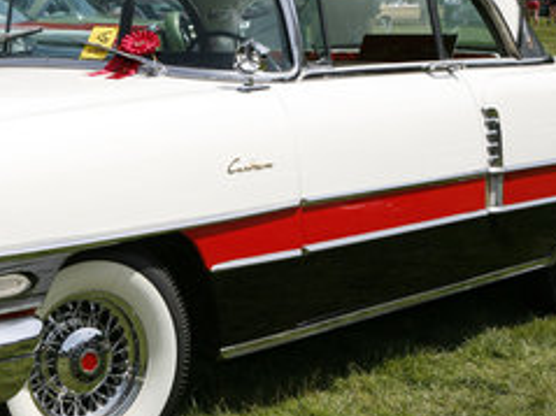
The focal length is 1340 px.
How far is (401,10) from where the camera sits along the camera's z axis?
5467mm

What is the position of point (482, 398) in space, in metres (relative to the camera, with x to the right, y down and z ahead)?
(0.74, 0.69, 4.98)

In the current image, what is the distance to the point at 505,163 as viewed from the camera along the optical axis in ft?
17.6

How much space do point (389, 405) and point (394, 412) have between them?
8 cm

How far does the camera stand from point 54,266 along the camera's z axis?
3655mm

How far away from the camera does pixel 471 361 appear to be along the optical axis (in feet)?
17.9

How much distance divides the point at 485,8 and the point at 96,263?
8.75 feet

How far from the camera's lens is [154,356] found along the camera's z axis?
4.10m

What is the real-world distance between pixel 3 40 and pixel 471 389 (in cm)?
221

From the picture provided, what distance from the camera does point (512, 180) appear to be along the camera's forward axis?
5.40m

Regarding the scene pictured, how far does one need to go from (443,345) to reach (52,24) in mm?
2086

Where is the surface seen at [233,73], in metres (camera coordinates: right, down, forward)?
(-0.15, -0.46, 4.59)

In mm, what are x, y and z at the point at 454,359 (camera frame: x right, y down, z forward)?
(698, 603, 5462)

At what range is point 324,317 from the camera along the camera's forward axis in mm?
4678

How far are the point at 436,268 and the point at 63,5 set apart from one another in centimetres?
172

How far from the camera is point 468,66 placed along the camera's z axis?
5.52 metres

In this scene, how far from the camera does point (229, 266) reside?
167 inches

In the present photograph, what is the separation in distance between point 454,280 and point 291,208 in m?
1.09
